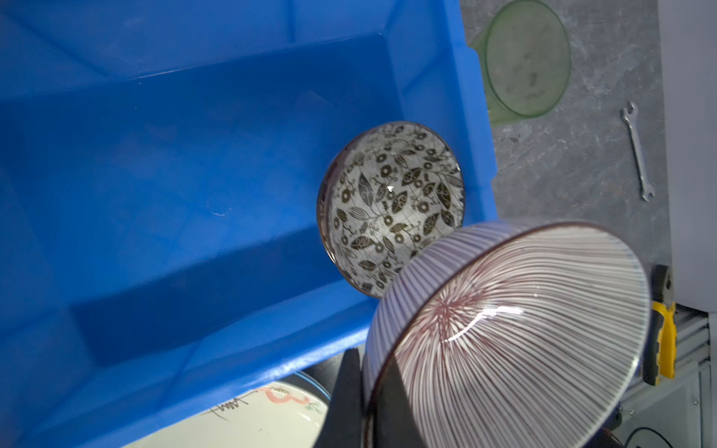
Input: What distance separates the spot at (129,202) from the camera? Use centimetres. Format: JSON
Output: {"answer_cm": 22}
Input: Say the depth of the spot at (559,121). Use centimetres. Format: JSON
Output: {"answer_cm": 32}
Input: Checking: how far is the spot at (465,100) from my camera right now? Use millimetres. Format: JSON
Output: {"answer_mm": 180}
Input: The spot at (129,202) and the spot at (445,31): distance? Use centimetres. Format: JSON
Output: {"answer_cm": 28}
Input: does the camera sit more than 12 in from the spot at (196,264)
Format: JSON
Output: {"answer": false}
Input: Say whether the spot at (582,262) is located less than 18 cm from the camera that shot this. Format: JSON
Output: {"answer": true}
